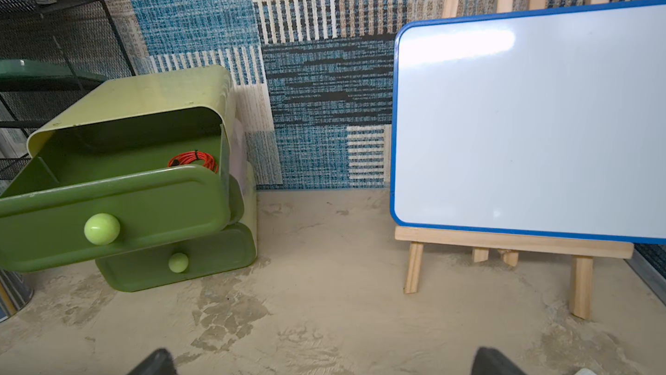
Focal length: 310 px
From the fingertips, the distance to the small green knob at (103, 226) comes to 243 millimeters.
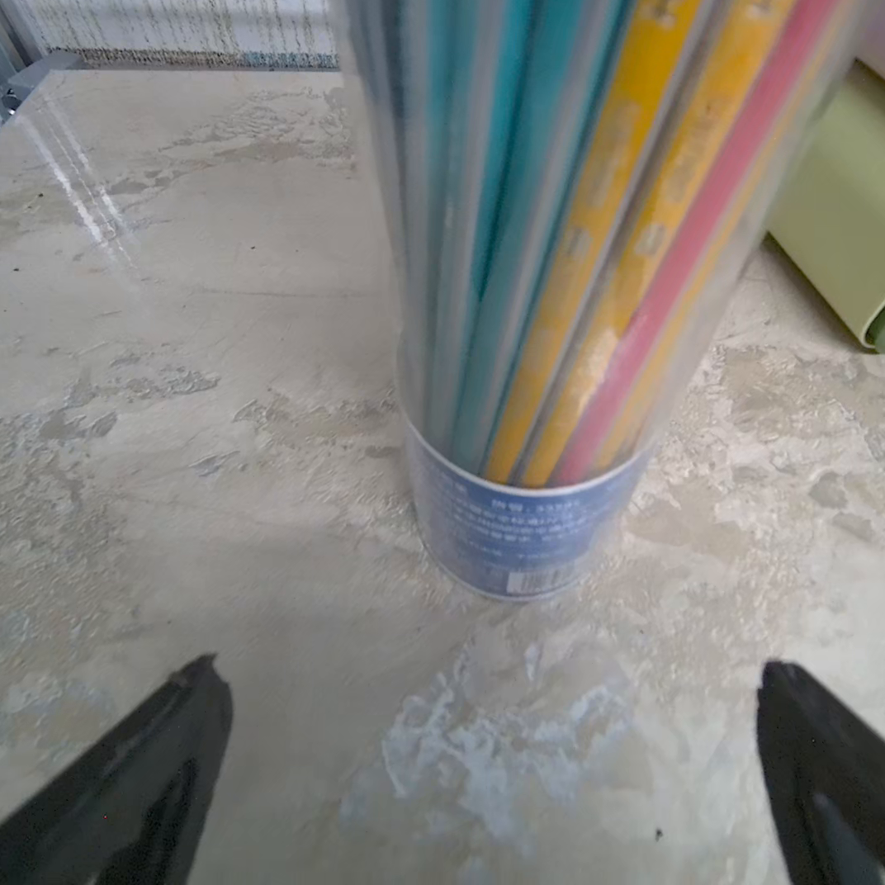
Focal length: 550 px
From the fingertips, the distance to the barcode label comes to 58 millimeters.
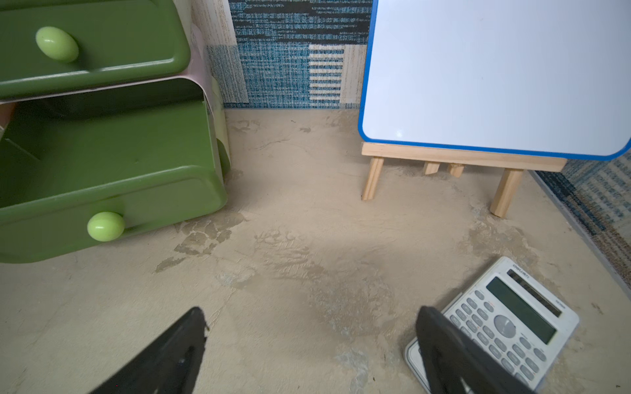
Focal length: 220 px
From the fingertips, the distance to the small green knob at (106, 225) comes to 203 millimeters.
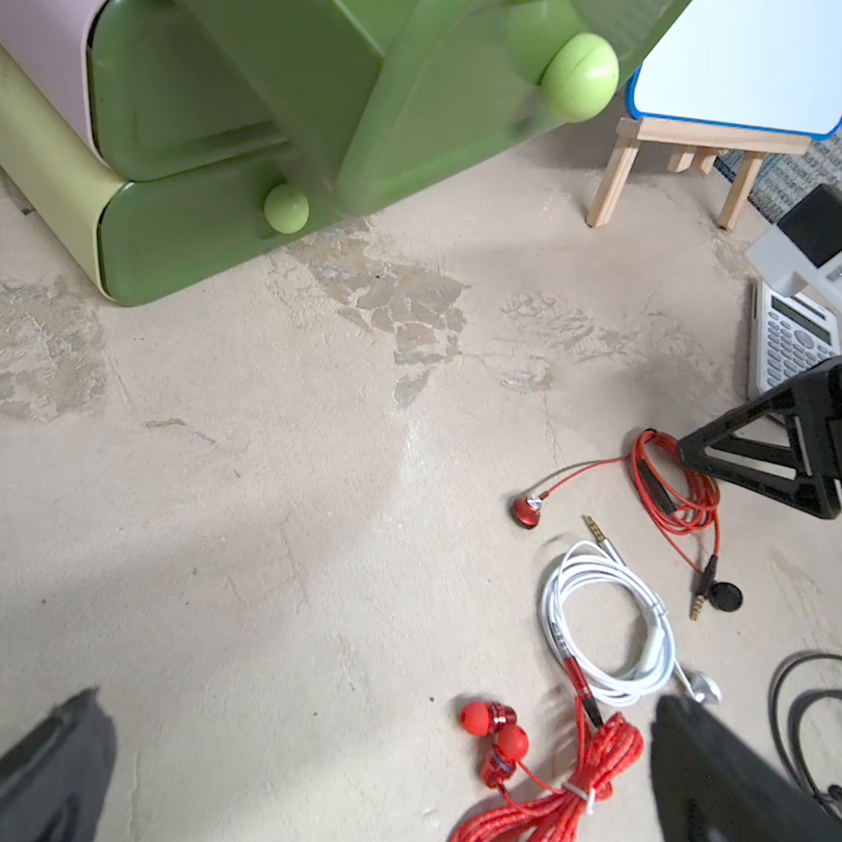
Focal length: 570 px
From the fingertips, the distance to the top drawer at (365, 35) comes to 126 millimeters.
